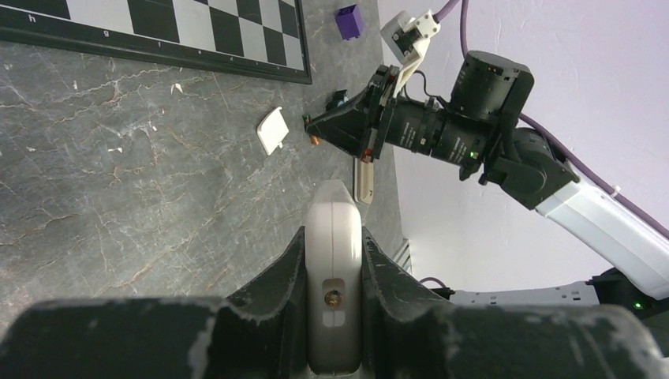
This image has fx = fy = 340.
Can you tell me which is farther away, the surface at column 447, row 110 or the surface at column 560, row 43?
The surface at column 560, row 43.

In terms of distance to the camera, which is greater: the surface at column 212, row 50 or the surface at column 128, row 89?
The surface at column 212, row 50.

Ranking the surface at column 205, row 16 and the surface at column 5, row 252 by distance from the camera, which comes out farther?
The surface at column 205, row 16.

Estimate the true distance between the surface at column 205, row 16 and the surface at column 128, row 89.
0.088 metres.

Give the 3D distance separating the surface at column 5, row 252 and the surface at column 560, row 43.
0.845 metres.

what depth is the surface at column 236, row 249 at
0.317 metres.

